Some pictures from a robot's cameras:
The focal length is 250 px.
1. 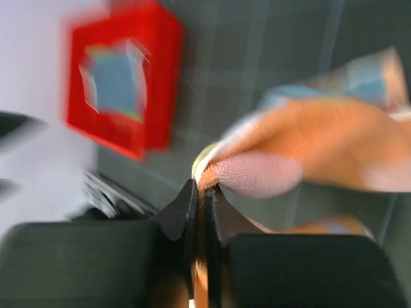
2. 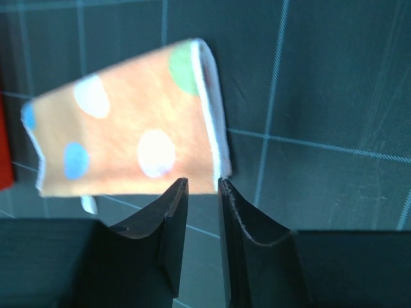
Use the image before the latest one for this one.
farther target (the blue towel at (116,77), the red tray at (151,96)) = The blue towel.
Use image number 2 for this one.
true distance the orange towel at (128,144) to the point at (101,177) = 54 mm.
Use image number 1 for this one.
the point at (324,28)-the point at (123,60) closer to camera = The point at (324,28).
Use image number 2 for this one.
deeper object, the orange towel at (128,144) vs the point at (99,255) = The orange towel at (128,144).
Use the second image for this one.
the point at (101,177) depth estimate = 272 mm.
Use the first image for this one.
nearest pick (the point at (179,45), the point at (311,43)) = The point at (311,43).
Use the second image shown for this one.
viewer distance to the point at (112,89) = 236 mm.
